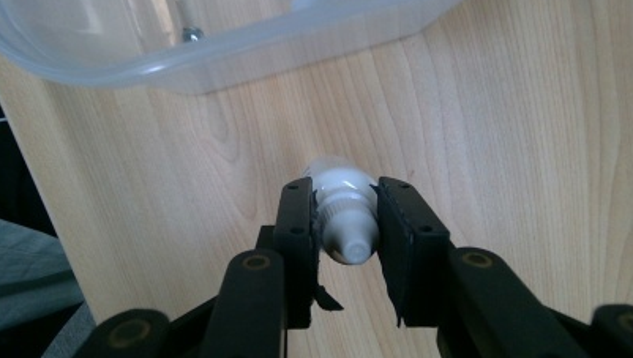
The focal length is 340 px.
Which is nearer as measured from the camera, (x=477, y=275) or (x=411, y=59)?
(x=477, y=275)

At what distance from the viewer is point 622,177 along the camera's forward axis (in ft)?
0.71

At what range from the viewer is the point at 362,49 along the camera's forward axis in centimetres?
19.7

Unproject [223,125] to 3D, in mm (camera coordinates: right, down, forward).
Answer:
(-55, -31, 201)

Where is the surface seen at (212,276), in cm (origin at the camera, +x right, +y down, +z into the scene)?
(-6.6, 6.2, 21.7)

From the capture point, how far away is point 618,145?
0.703ft

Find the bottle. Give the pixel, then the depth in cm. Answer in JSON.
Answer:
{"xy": [346, 229], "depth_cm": 9.0}

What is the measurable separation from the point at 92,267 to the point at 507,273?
23.3cm

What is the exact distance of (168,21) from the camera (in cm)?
19.0

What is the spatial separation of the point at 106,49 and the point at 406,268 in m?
0.20

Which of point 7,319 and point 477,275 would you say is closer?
point 477,275

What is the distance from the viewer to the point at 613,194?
0.720 feet

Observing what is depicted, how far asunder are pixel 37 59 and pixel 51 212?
14.0cm

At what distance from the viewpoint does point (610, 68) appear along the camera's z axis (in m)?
0.21

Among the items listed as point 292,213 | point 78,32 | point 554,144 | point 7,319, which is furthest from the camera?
point 7,319

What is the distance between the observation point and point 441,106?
20.5 centimetres

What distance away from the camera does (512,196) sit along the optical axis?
0.710 ft

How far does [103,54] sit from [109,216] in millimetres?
95
